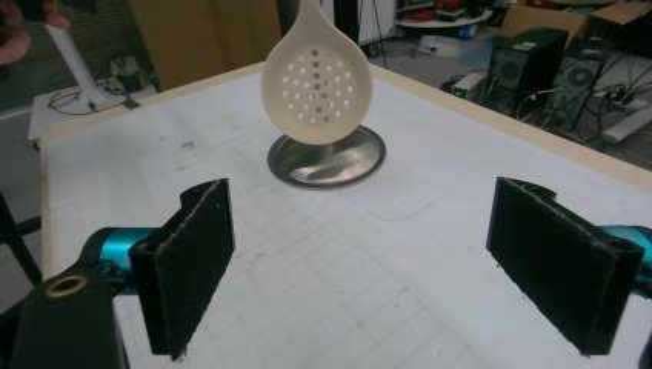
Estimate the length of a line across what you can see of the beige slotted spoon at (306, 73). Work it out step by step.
True size ≈ 11.5 cm
Endpoints: (280, 42), (353, 129)
Size in pixels = √((353 − 280)² + (129 − 42)²) = 114 px
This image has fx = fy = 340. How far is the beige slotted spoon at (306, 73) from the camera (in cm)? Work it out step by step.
Distance = focal length × true size / size in pixels = 340 × 11.5 / 114 = 34.3 cm
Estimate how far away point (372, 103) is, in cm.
51.4
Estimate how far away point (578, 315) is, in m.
0.07
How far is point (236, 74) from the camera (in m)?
0.70
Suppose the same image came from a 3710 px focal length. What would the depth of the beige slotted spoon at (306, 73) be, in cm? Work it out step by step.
Distance = focal length × true size / size in pixels = 3710 × 11.5 / 114 = 374.3 cm
